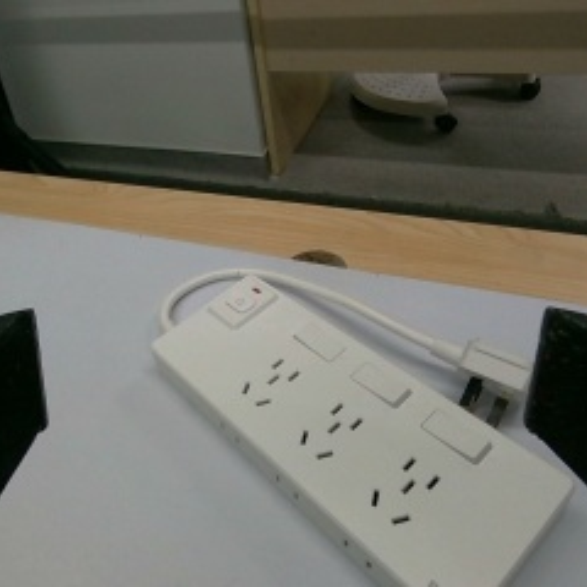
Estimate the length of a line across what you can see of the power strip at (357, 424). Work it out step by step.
Real span ≈ 8.8 cm
Edges: (303, 507), (396, 367)
Span in the image = sqrt((396 - 303)^2 + (507 - 367)^2) = 168 px
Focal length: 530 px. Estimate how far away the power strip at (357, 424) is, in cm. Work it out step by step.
Depth = focal length * real span / span in the image = 530 * 8.8 / 168 = 27.8 cm
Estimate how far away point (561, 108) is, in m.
1.705
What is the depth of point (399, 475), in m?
0.239
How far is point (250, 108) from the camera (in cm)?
152.0
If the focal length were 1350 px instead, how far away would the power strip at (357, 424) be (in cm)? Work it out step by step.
Depth = focal length * real span / span in the image = 1350 * 8.8 / 168 = 70.7 cm
